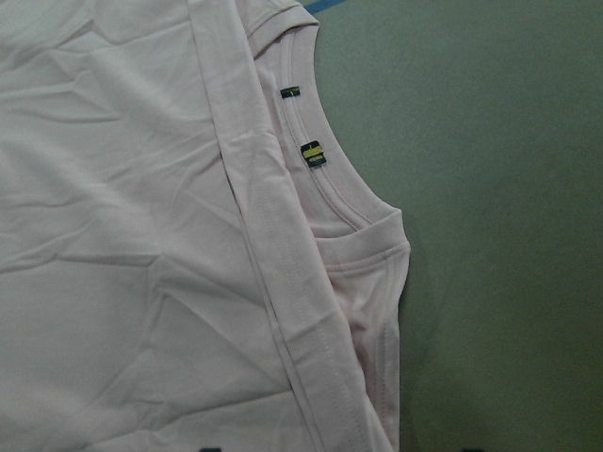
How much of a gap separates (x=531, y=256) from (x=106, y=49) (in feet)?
1.057

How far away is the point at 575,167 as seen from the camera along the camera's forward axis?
0.239 m

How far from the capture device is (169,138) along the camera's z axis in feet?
0.947

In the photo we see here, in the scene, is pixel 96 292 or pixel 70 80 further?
pixel 70 80

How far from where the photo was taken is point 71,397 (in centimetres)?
23.8

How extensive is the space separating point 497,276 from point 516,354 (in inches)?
1.54

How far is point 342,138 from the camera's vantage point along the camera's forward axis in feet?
0.884

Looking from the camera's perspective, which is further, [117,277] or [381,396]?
[117,277]

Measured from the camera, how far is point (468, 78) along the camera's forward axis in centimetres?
27.0

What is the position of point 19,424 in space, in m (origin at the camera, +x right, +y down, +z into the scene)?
(-0.155, 0.109, 0.237)

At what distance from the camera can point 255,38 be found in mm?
308

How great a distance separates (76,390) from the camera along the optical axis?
24.0cm

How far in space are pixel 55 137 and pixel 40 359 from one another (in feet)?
0.499

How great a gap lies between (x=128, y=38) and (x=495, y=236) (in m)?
0.293

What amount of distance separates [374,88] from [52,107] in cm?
23.2

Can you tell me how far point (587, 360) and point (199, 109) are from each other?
0.863 ft

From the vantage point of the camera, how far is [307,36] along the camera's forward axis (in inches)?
11.87

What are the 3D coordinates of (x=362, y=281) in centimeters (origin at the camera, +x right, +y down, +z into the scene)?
(3.2, 3.0, 23.4)

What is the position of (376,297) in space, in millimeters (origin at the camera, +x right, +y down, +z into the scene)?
(39, 38, 230)

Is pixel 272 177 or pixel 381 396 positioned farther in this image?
pixel 272 177

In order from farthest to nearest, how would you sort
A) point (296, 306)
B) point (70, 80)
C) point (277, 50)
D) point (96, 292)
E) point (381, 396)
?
point (70, 80), point (277, 50), point (96, 292), point (296, 306), point (381, 396)

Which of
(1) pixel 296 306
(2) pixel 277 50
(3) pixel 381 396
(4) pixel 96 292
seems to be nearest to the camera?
(3) pixel 381 396

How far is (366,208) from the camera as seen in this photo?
249mm
